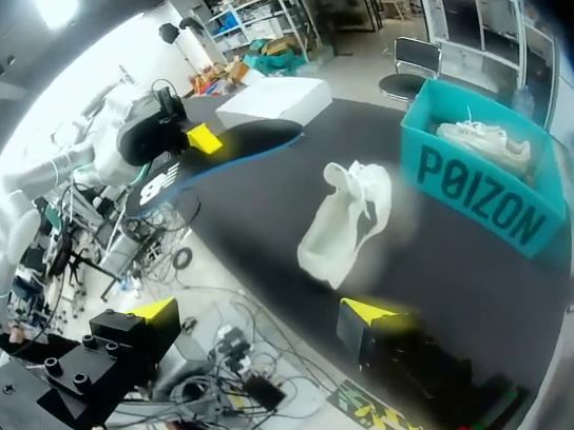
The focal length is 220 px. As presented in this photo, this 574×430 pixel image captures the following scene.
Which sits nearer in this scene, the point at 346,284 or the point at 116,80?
the point at 346,284

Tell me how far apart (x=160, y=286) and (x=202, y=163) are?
1.712 metres

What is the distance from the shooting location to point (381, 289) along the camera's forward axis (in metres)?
0.367

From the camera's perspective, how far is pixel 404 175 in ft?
1.488

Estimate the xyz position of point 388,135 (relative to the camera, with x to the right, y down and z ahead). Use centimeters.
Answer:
(29.9, -22.9, 57.0)

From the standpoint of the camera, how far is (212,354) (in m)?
0.963

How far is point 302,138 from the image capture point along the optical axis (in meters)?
0.679

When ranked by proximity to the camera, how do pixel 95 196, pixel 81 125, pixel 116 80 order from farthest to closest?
1. pixel 95 196
2. pixel 116 80
3. pixel 81 125

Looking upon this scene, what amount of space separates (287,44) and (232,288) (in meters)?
3.376

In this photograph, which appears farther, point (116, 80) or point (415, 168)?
point (116, 80)

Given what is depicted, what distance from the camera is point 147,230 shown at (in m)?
1.850

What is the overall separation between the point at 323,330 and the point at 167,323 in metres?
0.339

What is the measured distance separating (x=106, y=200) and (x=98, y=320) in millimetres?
2704

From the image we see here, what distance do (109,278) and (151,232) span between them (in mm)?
877

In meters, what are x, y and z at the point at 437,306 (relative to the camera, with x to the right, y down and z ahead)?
(0.276, 0.158, 0.309)

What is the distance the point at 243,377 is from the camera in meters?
0.860

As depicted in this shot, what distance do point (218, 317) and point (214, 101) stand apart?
4.276 feet

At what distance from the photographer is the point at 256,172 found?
2.162 feet

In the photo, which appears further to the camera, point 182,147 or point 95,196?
point 95,196

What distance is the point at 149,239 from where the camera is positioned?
1.775 meters

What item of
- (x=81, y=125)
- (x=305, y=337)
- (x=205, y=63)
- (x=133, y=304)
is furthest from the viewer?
(x=205, y=63)

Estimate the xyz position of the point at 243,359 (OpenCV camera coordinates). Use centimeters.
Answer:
(-19.7, 71.2, 91.2)

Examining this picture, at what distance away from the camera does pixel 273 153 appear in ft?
2.250
